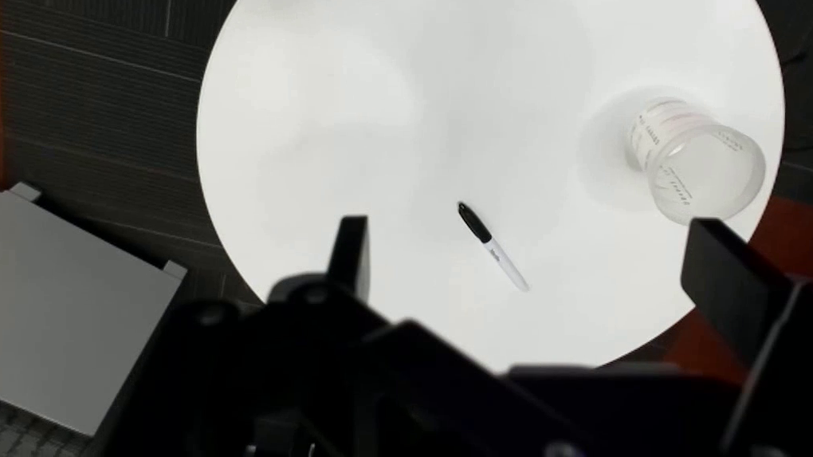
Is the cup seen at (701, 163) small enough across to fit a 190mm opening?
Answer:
yes
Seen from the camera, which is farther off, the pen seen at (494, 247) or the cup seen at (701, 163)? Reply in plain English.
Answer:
Between the pen seen at (494, 247) and the cup seen at (701, 163), the object deeper in the scene is the pen.
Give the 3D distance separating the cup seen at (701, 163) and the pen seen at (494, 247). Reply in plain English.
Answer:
Going straight from the cup seen at (701, 163) to the pen seen at (494, 247) covers 23.4cm.
